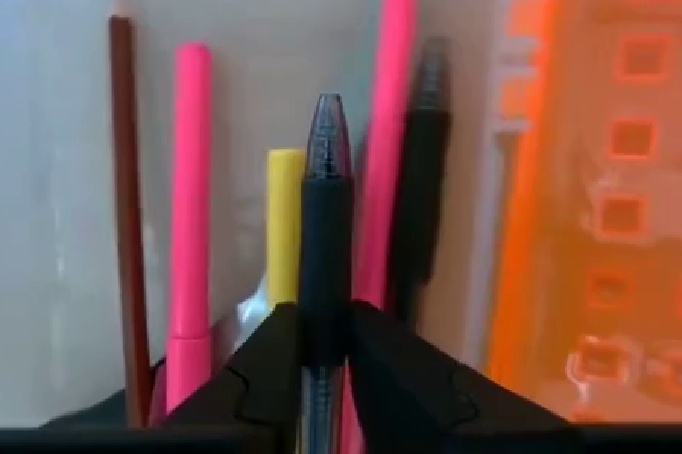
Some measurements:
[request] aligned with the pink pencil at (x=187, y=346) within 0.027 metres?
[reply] no
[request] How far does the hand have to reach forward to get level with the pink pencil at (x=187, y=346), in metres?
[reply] Approximately 0.017 metres.
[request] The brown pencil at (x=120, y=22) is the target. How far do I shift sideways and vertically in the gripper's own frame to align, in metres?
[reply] It's 0.055 metres left and 0.064 metres up in the gripper's frame.
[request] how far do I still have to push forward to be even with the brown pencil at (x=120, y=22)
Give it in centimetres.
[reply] 5.9 centimetres.
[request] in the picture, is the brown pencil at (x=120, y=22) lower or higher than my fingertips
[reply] In the picture, the brown pencil at (x=120, y=22) appears higher than the fingertips.
